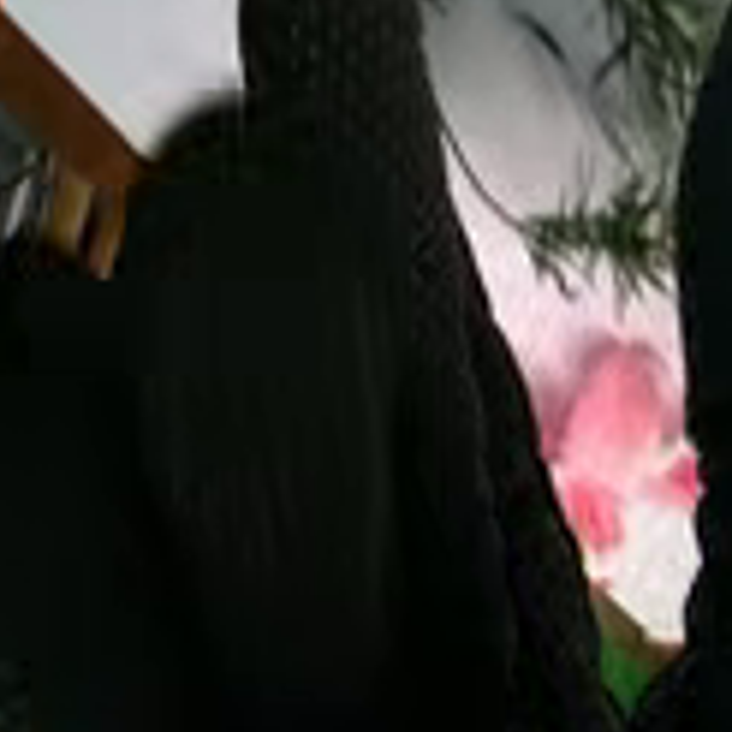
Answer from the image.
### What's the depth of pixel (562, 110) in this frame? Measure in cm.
About 15.0 cm

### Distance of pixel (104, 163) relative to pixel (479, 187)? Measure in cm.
About 9.8 cm

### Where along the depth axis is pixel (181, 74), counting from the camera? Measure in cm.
About 16.2 cm

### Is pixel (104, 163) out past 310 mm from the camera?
No

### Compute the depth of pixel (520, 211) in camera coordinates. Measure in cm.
About 17.4 cm

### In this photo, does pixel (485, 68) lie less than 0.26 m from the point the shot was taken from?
Yes

